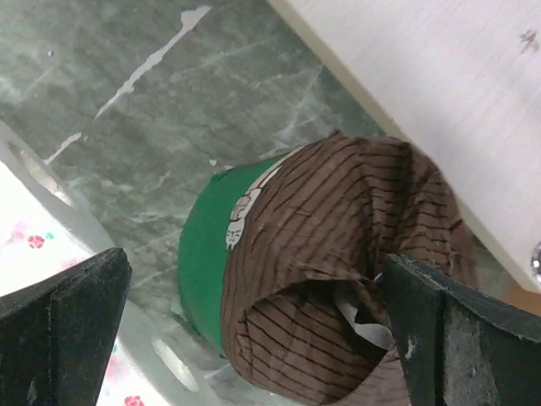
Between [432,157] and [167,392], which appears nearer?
[167,392]

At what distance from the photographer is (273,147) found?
11.37 inches

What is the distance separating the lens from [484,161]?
0.262 metres

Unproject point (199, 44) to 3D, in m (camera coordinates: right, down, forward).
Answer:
(-0.045, -0.100, 0.273)

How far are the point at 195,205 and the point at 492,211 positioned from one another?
0.183 m

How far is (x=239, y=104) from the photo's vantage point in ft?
0.924

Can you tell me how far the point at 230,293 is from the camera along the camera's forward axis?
15.1 centimetres

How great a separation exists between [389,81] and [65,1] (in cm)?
19.3

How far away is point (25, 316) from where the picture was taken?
84mm

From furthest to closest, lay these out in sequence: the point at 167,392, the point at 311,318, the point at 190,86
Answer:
1. the point at 190,86
2. the point at 167,392
3. the point at 311,318

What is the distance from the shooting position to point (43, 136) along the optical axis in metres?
0.247

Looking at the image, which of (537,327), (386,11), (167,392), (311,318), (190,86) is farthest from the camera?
(190,86)

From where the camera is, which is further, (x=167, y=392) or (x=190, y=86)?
(x=190, y=86)

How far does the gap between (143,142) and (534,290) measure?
0.893ft

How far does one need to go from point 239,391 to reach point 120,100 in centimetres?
20.1

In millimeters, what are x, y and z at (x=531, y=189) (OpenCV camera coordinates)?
(167, -9, 273)

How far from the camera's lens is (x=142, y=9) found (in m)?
0.263

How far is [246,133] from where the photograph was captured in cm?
28.3

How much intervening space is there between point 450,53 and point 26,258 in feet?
0.801

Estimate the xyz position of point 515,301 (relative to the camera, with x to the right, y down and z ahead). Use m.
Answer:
(0.193, 0.078, 0.337)

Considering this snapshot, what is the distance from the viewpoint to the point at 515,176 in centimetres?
26.9

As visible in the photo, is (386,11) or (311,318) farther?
(386,11)

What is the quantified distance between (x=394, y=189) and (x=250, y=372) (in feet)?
0.280
